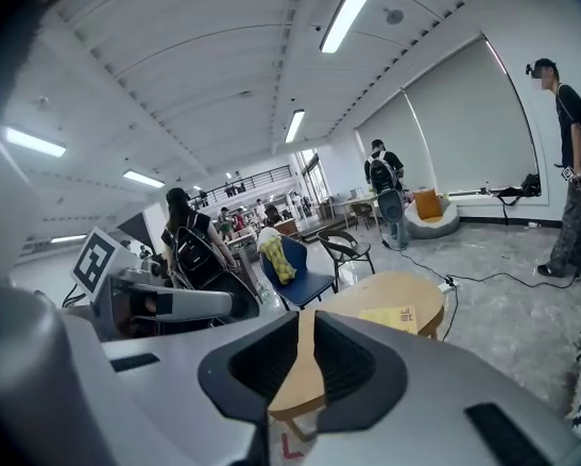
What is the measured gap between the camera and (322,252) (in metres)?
3.132

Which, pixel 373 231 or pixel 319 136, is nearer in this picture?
pixel 373 231

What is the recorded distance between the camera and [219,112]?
2.102 meters

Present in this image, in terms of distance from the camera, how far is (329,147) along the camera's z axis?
4307 mm

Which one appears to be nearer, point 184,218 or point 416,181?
point 184,218

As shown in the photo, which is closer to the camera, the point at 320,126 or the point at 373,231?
the point at 373,231

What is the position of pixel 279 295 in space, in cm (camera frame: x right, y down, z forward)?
(-8.6, 46.8, 117.5)

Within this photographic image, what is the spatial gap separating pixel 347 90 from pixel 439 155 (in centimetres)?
199.0

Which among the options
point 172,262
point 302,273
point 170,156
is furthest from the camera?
point 170,156

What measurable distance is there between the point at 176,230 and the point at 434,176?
342.0cm

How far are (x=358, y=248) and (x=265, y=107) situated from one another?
271.4cm

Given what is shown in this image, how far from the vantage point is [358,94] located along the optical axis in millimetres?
2414

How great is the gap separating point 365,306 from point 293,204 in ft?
13.045

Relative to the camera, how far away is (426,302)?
0.488m

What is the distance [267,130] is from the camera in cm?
312.0

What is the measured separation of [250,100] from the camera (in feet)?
6.817

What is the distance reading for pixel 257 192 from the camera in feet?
14.226

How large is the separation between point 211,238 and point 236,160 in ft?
11.375

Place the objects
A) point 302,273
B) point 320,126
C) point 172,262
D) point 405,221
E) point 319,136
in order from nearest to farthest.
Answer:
point 172,262
point 302,273
point 405,221
point 320,126
point 319,136

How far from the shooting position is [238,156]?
388.1 cm

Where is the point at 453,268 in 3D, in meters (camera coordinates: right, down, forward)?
(1.459, 0.327, 1.017)

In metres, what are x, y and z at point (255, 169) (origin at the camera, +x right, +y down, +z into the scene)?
(-0.981, -1.724, 4.264)

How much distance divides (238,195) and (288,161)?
165.4 cm
